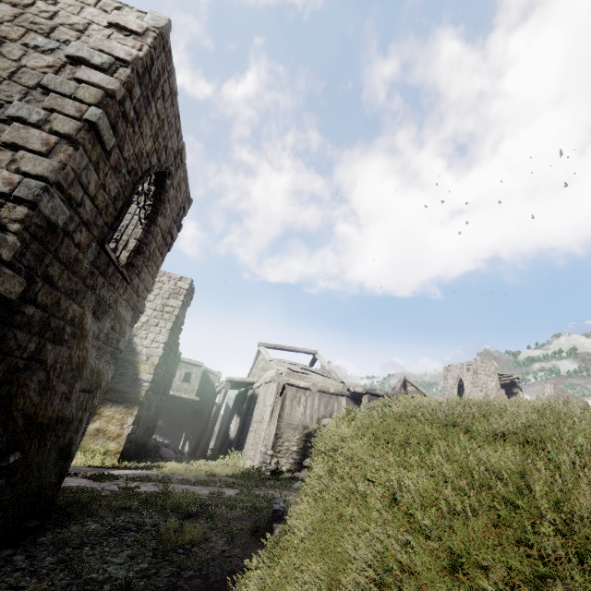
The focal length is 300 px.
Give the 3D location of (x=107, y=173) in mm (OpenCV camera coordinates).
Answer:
(-3639, -2370, 5723)

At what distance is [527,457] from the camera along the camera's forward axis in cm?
252

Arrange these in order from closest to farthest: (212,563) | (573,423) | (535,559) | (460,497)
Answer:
(535,559) < (460,497) < (573,423) < (212,563)

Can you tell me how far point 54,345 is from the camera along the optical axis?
18.7 ft

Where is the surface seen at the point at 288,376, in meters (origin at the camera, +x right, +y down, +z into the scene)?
(-0.44, 5.14, 18.78)

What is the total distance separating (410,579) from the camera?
2.11 metres

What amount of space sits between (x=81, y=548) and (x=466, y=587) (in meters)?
7.87

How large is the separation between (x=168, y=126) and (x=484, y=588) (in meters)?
9.61

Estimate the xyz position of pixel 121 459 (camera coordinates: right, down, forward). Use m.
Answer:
(-8.38, 7.89, 14.23)

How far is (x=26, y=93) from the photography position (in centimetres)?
483

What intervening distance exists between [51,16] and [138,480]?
13439mm

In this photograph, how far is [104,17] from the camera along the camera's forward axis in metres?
5.82

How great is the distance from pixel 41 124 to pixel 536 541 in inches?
292

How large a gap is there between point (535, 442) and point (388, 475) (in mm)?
1327

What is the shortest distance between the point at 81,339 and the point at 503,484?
7.71 metres

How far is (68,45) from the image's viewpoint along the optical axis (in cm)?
527

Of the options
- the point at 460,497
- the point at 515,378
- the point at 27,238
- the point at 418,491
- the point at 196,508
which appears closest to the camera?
the point at 460,497

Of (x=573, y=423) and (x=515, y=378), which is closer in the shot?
(x=573, y=423)

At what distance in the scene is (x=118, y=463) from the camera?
1397 cm

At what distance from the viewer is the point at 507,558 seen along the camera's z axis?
5.58ft

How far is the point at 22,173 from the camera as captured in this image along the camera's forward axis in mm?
4324

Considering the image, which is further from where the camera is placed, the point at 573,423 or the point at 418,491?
the point at 573,423

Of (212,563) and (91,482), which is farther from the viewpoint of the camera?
(91,482)
